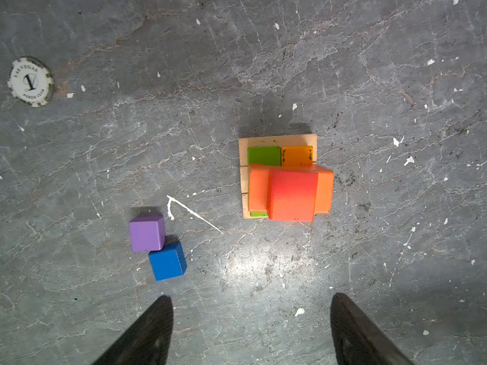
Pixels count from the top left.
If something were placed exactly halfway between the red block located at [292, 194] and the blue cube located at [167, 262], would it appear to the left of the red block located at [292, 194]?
yes
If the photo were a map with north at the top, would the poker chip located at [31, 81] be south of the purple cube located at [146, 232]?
no
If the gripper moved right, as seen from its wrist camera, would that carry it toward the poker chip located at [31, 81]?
no
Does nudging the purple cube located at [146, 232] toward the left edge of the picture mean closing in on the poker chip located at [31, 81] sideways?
yes
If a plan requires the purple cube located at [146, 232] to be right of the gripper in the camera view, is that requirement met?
no
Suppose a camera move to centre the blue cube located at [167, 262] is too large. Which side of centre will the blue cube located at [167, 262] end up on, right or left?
right
